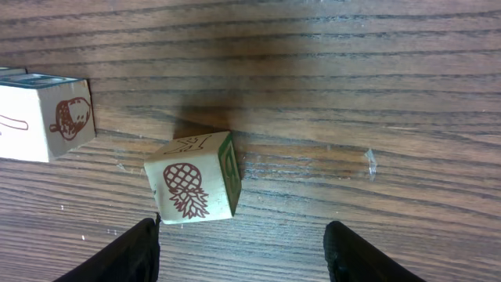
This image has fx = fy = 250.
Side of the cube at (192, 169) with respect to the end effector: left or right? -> Left.
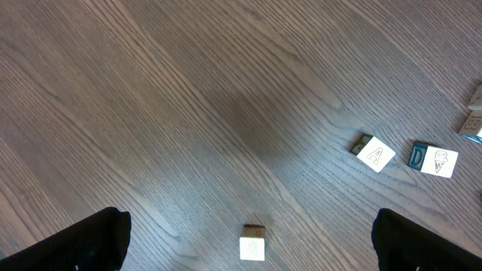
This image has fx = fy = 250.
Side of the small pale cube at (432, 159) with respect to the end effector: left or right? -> Right.
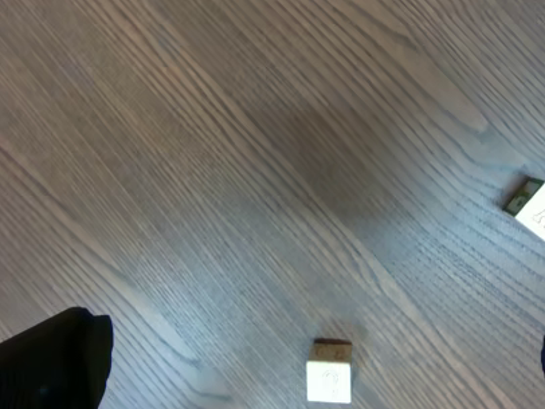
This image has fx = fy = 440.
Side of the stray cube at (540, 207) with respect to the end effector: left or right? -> Right.
